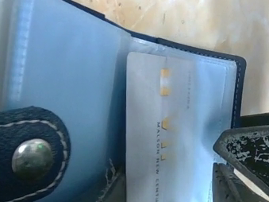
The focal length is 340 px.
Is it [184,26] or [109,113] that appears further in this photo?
[184,26]

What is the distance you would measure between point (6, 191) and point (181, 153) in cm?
8.6

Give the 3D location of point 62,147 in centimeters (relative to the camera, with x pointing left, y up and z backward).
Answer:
(1.8, -1.2, -8.8)

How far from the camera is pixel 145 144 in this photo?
132 millimetres

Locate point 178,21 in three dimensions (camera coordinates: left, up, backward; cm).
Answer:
(-2.2, 3.8, -17.0)

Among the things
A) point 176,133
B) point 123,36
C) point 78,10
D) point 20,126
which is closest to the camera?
point 20,126

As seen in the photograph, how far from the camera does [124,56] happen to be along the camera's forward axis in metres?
0.123

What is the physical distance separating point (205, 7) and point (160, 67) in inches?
2.61

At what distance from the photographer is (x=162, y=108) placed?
137mm

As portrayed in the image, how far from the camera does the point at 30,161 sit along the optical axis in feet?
0.271

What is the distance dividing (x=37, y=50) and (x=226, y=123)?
11.1cm

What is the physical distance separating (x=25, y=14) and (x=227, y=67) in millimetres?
108

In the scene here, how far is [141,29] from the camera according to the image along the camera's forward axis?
0.156 meters

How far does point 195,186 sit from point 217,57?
64 millimetres

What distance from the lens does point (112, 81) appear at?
0.390ft

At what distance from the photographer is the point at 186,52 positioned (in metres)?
0.151

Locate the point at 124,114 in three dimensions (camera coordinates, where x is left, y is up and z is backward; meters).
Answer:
(0.003, -0.005, -0.126)

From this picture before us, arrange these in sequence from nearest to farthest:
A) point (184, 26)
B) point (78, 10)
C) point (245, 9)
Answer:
1. point (78, 10)
2. point (184, 26)
3. point (245, 9)

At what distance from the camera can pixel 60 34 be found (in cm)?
9.7

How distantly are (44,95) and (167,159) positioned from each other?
66 mm

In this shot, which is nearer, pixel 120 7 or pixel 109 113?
pixel 109 113

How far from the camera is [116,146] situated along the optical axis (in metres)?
0.125
